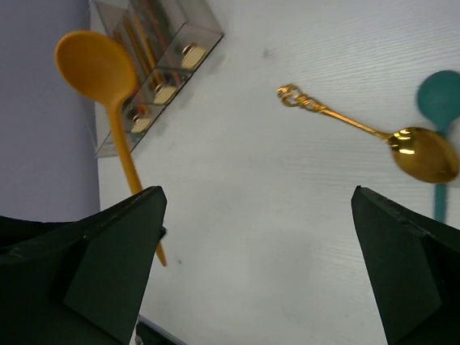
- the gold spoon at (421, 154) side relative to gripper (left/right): Right
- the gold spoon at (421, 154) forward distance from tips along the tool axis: 8.4 centimetres
